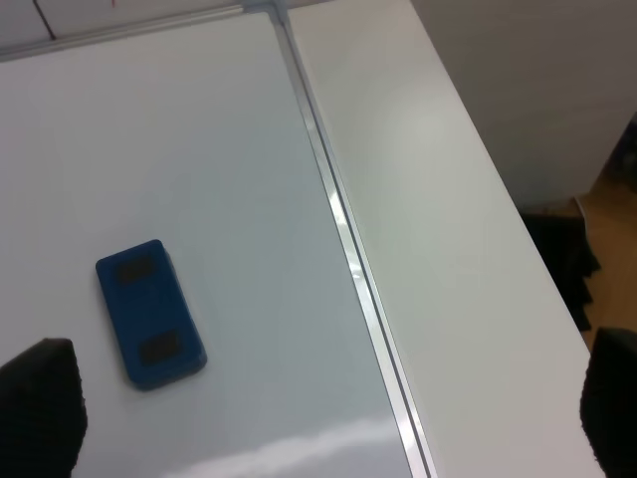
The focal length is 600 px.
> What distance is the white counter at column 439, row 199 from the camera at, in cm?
around 54.5cm
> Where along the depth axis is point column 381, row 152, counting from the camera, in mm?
around 578mm
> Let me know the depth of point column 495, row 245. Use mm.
around 518mm
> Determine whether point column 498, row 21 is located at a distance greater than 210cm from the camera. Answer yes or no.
no
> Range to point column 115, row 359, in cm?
around 47.4cm
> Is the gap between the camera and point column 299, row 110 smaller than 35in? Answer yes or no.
yes
